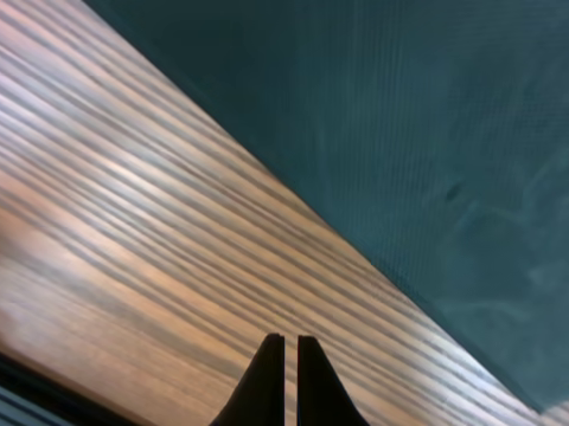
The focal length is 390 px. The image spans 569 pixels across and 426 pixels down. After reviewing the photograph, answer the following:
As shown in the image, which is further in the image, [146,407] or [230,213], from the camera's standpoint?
[146,407]

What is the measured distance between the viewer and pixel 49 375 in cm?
25.7

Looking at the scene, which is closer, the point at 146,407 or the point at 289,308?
the point at 289,308

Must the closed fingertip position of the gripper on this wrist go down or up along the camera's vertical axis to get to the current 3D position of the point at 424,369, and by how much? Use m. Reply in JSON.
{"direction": "down", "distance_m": 0.049}

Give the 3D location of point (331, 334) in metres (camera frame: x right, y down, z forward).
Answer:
(0.025, 0.064, 0.202)

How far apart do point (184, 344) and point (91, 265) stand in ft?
0.225

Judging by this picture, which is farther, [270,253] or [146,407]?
[146,407]

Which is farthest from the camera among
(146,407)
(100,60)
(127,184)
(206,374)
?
(146,407)

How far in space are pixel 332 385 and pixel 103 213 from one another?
0.166 m

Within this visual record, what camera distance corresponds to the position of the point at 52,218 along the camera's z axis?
0.203 m

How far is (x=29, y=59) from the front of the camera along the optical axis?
17.0 cm

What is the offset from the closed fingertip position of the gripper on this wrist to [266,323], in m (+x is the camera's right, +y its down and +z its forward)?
(-0.011, 0.025, 0.112)

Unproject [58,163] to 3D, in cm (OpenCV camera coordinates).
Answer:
(-11.0, -2.4, 18.9)

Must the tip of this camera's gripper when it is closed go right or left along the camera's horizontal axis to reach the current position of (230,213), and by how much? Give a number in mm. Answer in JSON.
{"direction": "left", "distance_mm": 27}

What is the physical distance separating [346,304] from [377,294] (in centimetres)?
1.7

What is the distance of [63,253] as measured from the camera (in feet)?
0.696

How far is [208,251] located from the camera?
19.4cm

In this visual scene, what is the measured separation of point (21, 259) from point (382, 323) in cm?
20.3

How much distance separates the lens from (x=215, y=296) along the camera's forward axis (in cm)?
20.6

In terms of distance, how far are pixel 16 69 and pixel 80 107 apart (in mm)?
32

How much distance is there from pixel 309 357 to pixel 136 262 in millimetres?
152

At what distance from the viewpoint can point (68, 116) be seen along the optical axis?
0.583ft

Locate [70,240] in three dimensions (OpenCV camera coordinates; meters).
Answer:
(-0.115, 0.015, 0.208)

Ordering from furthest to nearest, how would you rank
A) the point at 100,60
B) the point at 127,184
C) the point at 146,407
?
the point at 146,407 > the point at 127,184 > the point at 100,60

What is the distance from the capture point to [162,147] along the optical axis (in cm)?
17.6

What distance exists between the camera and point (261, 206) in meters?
0.179

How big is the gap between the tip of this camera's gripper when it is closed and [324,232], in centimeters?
8.9
